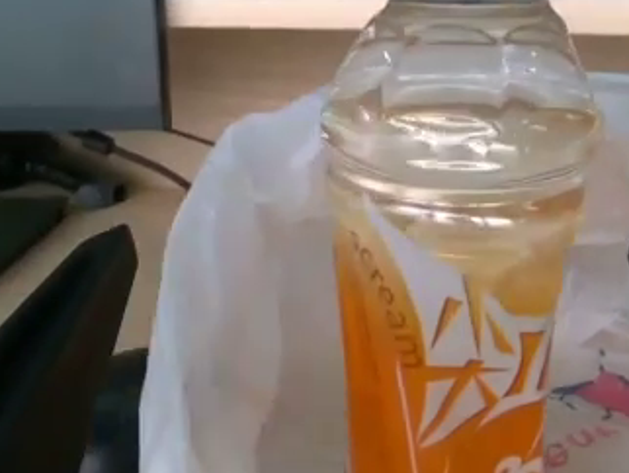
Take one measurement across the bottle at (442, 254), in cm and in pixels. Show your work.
Actual size ≈ 5.2 cm
Edges: (335, 254), (565, 254)
Apparent size = 565 - 335 = 230 px
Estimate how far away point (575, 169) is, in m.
0.133
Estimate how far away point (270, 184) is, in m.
0.219
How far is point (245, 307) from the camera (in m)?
0.203
